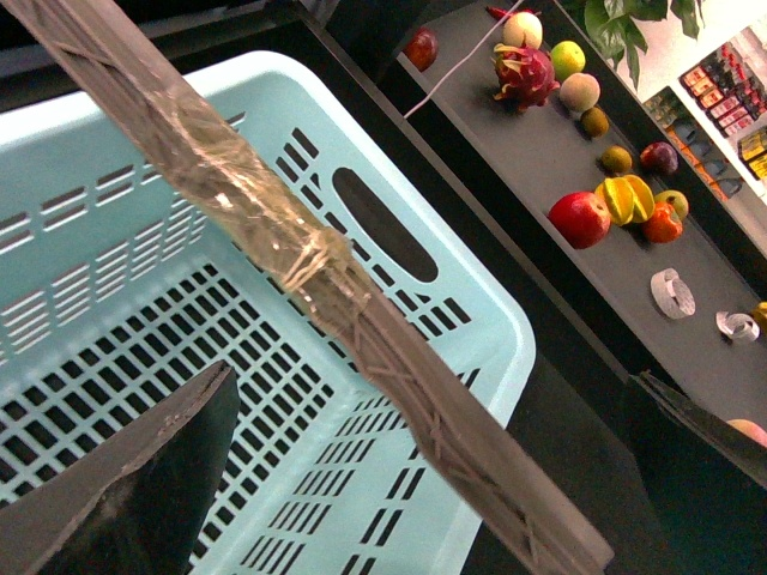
**Question:** For the fingers to point straight at the handle, how much horizontal and vertical travel is needed? A rough figure will do.
**Answer:** 1 inch to the left; 1 inch up

**Question:** State whether the basket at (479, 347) appears left or right of the gripper.
**Answer:** Right

**Question:** Still short of the basket after the jaws advance 5 inches straight ahead? Write 1 for yes and 0 for no.
**Answer:** 1

